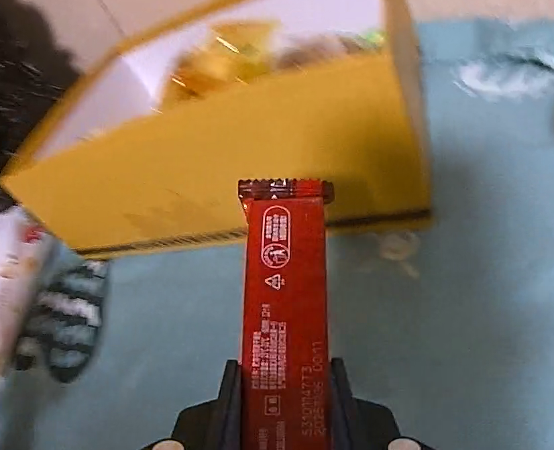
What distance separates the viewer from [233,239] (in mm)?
318

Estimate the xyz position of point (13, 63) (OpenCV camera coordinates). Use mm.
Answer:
(-344, -221, 431)

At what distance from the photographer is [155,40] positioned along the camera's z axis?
1.440ft

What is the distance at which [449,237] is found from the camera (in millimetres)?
236

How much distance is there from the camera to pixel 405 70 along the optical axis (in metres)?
0.215

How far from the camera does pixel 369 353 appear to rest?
0.210 meters

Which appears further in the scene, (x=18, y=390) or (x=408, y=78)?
(x=18, y=390)

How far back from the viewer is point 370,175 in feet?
0.781

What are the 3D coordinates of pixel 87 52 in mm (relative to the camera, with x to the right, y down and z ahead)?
(-265, -249, 503)

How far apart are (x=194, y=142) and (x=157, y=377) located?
157 millimetres

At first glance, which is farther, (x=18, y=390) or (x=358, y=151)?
(x=18, y=390)

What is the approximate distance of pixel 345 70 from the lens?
0.186 m

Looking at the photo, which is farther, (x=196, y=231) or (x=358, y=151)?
(x=196, y=231)

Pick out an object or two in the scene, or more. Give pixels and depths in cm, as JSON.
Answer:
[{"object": "yellow box", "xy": [265, 165], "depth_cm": 25.0}, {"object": "red snack bar", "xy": [286, 313], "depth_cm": 12.0}]

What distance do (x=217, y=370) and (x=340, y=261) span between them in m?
0.104

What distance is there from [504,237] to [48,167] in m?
0.329

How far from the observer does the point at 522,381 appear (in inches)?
6.34

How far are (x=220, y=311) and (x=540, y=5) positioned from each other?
441mm
